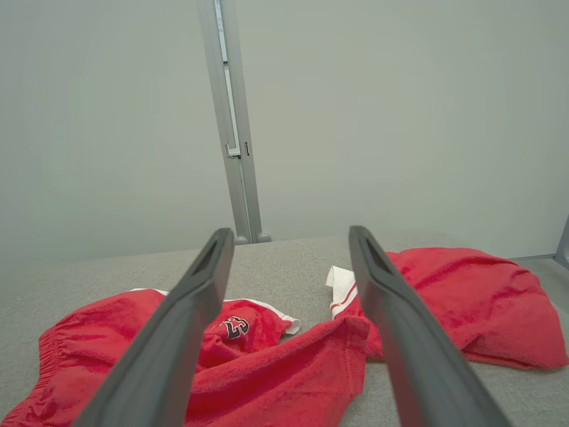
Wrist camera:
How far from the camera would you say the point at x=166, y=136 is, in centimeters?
In camera coordinates, the point at x=166, y=136 has a depth of 73.2 centimeters.

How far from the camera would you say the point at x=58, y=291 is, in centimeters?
In camera coordinates, the point at x=58, y=291 has a depth of 42.8 centimeters.

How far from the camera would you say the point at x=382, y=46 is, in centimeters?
In camera coordinates, the point at x=382, y=46 has a depth of 68.0 centimeters.

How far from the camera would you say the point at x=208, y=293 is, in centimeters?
In camera coordinates, the point at x=208, y=293 has a depth of 8.3 centimeters.

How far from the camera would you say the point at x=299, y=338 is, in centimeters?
In camera coordinates, the point at x=299, y=338 has a depth of 23.9 centimeters.

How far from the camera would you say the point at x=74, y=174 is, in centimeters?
In camera coordinates, the point at x=74, y=174 has a depth of 75.4 centimeters.

